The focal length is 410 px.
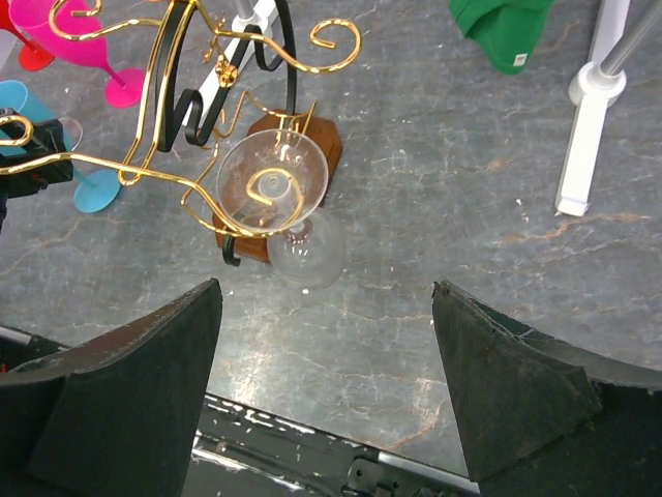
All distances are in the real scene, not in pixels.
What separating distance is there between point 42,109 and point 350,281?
421 millimetres

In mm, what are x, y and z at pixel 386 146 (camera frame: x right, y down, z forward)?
(75, -139, 545)

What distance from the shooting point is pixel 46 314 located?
55.3 centimetres

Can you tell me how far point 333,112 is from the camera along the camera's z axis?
0.572 metres

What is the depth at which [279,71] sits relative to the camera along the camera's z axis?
60.4 centimetres

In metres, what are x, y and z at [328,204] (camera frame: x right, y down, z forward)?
(-0.003, -0.060, 0.534)

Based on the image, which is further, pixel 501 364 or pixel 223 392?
pixel 223 392

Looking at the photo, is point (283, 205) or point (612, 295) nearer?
point (283, 205)

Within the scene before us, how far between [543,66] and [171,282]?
58.0 centimetres

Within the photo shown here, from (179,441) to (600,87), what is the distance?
1.936 ft

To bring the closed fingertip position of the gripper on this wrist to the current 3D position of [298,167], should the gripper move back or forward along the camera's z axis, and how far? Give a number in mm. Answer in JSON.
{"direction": "forward", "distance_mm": 98}

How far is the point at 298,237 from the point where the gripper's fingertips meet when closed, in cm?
17.3

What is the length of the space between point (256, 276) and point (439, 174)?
27.1 cm

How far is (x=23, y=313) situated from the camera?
55.9 cm

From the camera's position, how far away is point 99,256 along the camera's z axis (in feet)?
1.852

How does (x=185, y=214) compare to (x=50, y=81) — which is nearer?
(x=185, y=214)

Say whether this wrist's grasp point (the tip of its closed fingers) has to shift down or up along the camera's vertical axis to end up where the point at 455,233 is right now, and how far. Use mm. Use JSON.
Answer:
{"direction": "up", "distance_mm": 37}

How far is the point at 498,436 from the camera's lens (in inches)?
3.77

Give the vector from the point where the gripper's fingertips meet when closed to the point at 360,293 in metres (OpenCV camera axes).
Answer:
(0.038, 0.037, 0.346)

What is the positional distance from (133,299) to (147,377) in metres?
0.501

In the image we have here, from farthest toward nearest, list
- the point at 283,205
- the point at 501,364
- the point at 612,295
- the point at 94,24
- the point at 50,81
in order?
1. the point at 50,81
2. the point at 94,24
3. the point at 612,295
4. the point at 283,205
5. the point at 501,364

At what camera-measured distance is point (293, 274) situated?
351 millimetres

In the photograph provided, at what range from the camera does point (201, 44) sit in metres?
0.642

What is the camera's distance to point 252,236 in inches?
9.39

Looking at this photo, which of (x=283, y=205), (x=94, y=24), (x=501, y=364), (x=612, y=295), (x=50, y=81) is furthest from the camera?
(x=50, y=81)

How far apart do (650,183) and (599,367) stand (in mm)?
534

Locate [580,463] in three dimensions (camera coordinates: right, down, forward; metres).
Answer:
(0.042, 0.036, 0.068)
